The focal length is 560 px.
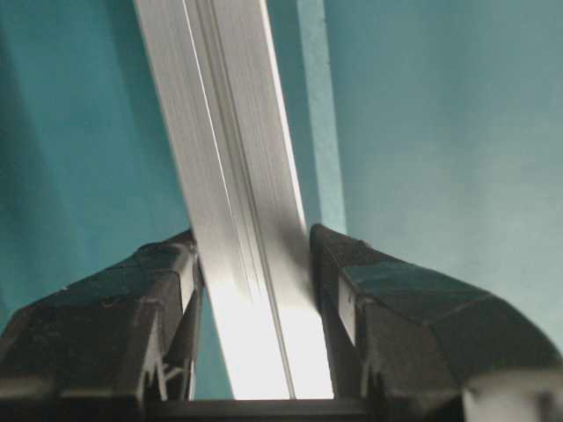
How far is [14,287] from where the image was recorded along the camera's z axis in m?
0.31

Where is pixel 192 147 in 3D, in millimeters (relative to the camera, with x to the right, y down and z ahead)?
(-20, -15, 142)

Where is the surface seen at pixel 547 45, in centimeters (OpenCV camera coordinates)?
(13.0, -7.6, 26.2)

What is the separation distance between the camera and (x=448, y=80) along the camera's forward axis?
0.889 feet

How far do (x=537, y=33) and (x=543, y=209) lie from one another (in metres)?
0.09

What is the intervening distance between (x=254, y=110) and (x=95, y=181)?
0.18 m

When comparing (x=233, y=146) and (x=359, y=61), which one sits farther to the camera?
(x=359, y=61)

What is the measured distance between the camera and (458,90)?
0.27m

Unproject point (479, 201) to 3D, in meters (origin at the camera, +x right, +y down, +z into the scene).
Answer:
(0.108, -0.003, 0.289)

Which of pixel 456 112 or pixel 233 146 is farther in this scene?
pixel 456 112

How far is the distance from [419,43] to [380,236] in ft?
0.33

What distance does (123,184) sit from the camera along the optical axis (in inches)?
11.50

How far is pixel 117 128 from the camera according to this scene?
28.3cm

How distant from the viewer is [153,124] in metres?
0.28

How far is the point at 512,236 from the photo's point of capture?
0.963 ft

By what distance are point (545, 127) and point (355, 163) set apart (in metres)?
0.09

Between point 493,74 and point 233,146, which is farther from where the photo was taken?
point 493,74

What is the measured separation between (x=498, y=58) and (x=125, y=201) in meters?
0.20

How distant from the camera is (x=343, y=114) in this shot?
11.05 inches

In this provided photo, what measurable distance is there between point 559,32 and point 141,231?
229 millimetres

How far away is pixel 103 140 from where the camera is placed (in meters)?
0.28
